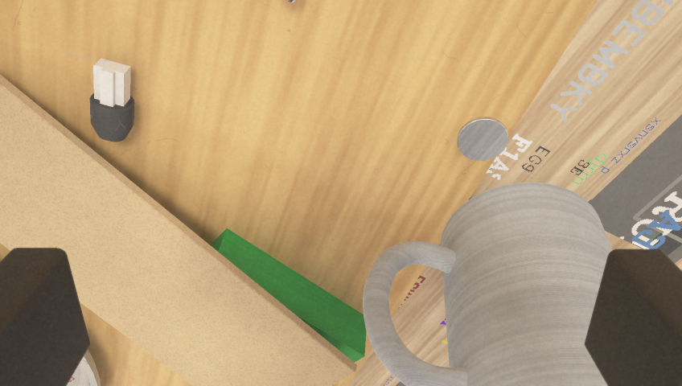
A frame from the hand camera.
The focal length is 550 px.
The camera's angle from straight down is 39 deg.
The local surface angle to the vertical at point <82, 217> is 80 deg.
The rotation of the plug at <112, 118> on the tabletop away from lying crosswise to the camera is 75 deg.
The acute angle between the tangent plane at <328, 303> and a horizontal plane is 90 deg.
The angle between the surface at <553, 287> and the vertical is 0 deg.
